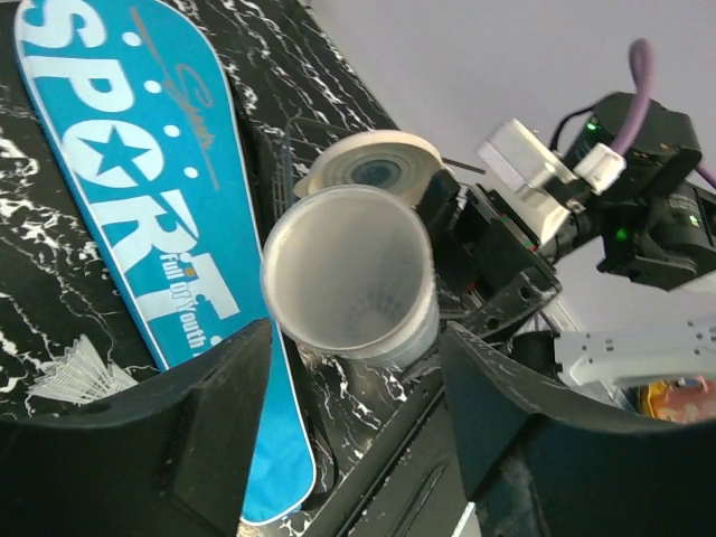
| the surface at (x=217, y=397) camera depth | 0.10m. |
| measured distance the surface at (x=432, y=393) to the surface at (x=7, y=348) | 0.51m. |
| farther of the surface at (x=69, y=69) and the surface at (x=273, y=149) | The surface at (x=273, y=149). |
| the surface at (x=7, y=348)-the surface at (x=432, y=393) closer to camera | The surface at (x=7, y=348). |
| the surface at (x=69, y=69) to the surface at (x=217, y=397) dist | 0.58m. |
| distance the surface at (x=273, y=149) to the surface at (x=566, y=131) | 0.47m. |
